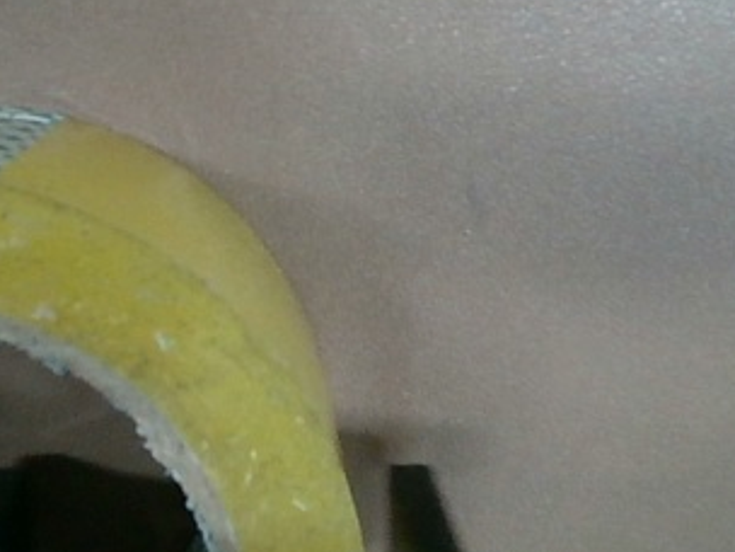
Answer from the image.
1. Which one's further back, the tape at <95, 257> or the spot at pixel <274, 78>?
spot at pixel <274, 78>
2. In this image, is the spot at pixel <545, 492> over 10 inches away from the camera?
No
3. please estimate depth for the spot at pixel <252, 211>
Give it in inches. Leave out the unit.
5.6
4. the spot at pixel <651, 151> or the spot at pixel <216, 461> nearer to camera
spot at pixel <216, 461>
5. From the camera, how far is the spot at pixel <18, 545> in inches? Leave out the unit.
5.9
6. I'm wondering how far the tape at <95, 257> is from the spot at pixel <651, 151>. Give it in inches. Leave out the unit.
3.5
7. Need depth of the spot at pixel <472, 18> from the camera. Give it in inches. Leave out the unit.
5.4
